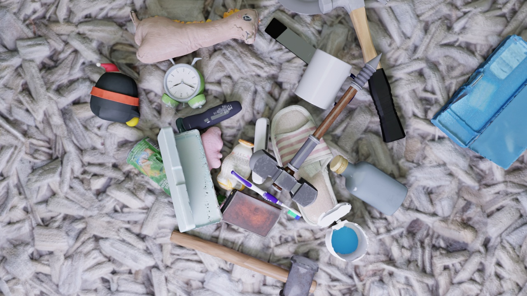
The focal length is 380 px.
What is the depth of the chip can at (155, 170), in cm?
79.7
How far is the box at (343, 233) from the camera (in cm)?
73.5
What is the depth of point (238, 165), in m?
0.76
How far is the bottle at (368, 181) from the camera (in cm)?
75.9
